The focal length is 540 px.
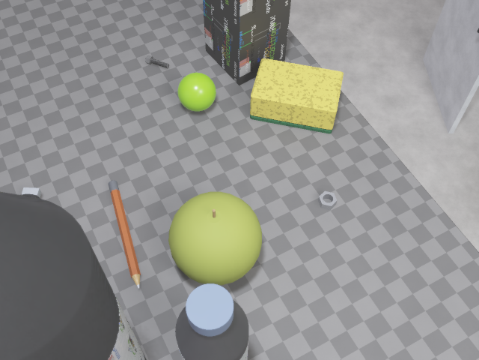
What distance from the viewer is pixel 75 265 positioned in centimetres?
25.2

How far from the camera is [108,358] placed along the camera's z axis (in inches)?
12.31

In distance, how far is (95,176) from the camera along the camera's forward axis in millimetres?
570

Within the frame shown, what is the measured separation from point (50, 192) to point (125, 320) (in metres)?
0.253

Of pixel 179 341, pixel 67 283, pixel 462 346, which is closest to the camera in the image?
pixel 67 283

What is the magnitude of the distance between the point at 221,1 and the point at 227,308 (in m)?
0.356

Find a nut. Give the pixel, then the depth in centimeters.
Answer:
(328,196), 55.3 centimeters

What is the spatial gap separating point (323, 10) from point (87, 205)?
4.579ft

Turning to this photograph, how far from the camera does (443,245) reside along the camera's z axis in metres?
0.528

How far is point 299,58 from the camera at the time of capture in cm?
66.8

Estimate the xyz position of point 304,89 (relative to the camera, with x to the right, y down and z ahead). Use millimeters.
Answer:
(70, -97, 586)

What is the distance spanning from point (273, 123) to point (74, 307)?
0.398m

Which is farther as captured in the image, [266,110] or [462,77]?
[462,77]

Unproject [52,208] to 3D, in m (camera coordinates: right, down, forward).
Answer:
(-0.092, 0.014, 0.266)

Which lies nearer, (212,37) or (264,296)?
(264,296)

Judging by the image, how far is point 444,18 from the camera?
57.62 inches

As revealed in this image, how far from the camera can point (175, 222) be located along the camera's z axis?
469 millimetres

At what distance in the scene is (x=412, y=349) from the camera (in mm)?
473

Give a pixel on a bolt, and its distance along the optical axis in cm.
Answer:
[153, 61], 65.5 cm
